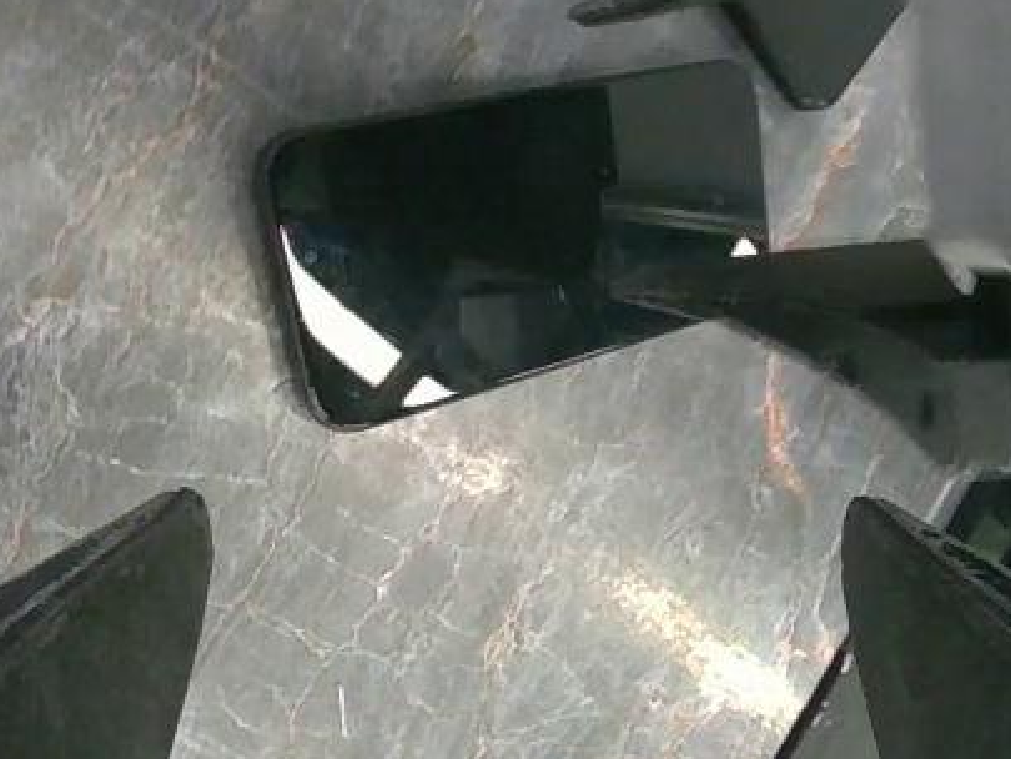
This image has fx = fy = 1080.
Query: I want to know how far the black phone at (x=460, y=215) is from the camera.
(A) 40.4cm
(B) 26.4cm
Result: (B)
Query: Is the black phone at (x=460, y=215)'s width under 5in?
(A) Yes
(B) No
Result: (A)
